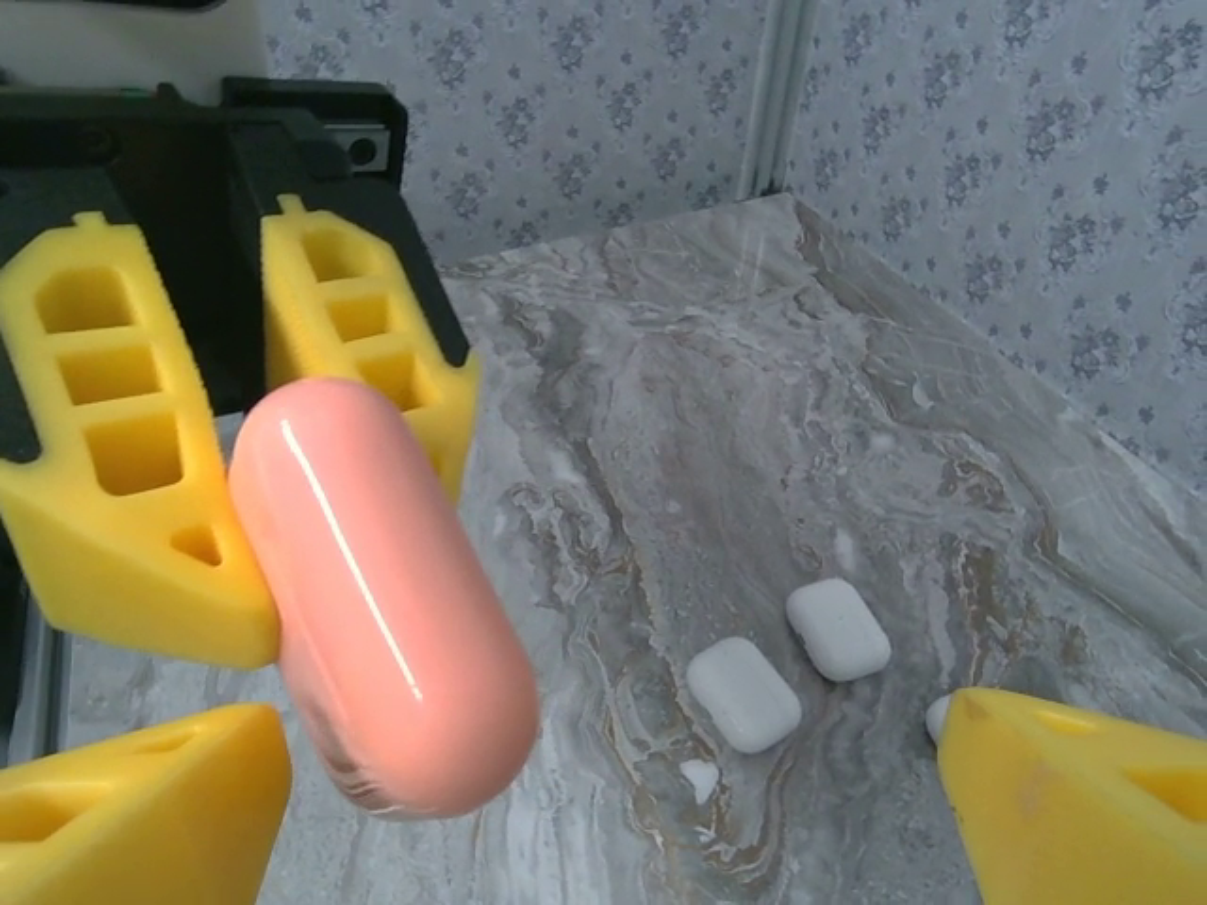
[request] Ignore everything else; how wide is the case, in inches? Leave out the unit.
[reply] 1.0
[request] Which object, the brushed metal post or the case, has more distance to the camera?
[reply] brushed metal post
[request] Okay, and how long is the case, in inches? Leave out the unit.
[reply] 2.1
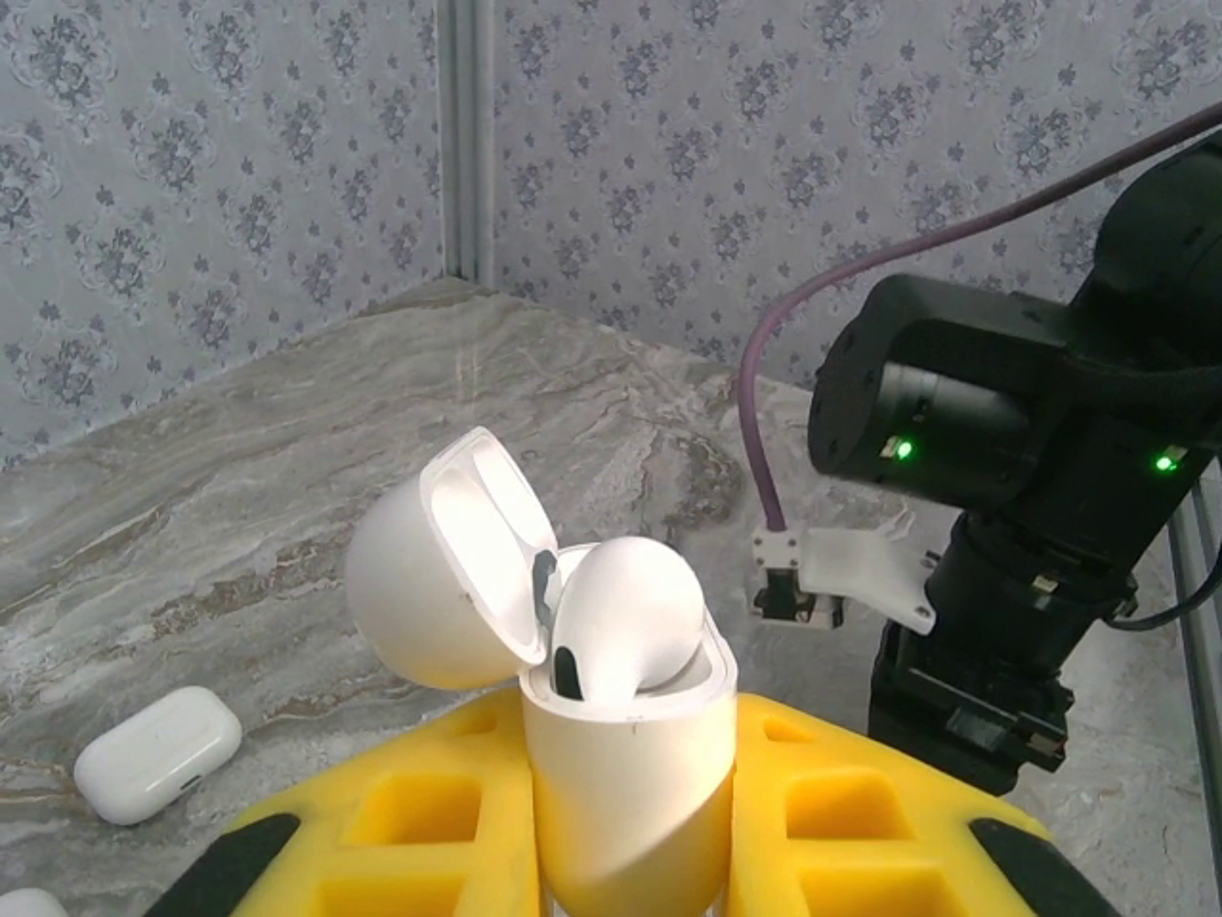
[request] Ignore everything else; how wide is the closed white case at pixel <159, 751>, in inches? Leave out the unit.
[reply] 1.6
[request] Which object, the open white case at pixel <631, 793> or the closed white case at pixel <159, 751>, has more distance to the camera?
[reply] closed white case
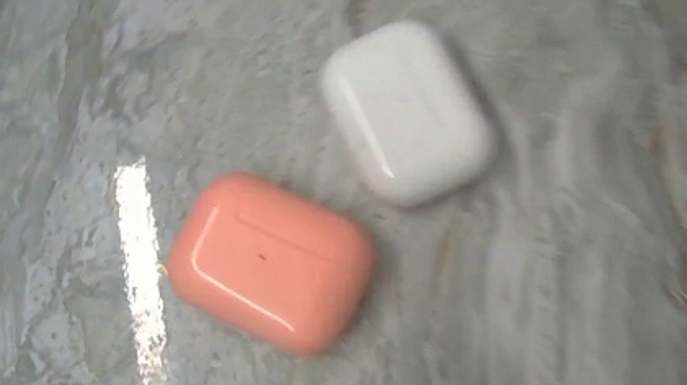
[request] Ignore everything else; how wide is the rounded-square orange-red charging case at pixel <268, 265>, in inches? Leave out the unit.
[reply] 2.3
